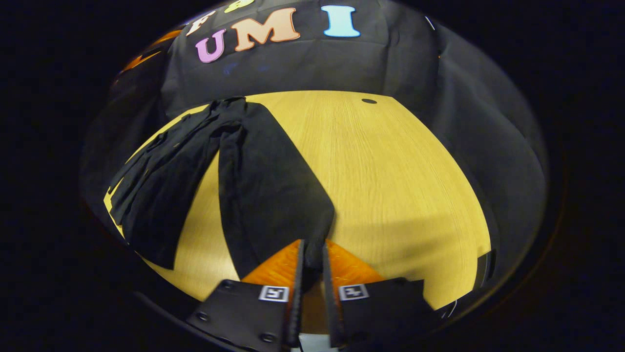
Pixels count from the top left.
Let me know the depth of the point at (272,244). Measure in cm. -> about 16.1 cm
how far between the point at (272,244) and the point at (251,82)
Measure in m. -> about 0.903 m
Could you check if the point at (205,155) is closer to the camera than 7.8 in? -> nope
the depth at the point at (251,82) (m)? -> about 0.633 m
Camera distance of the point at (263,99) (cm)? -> about 50.2 cm
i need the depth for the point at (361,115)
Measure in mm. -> about 352 mm
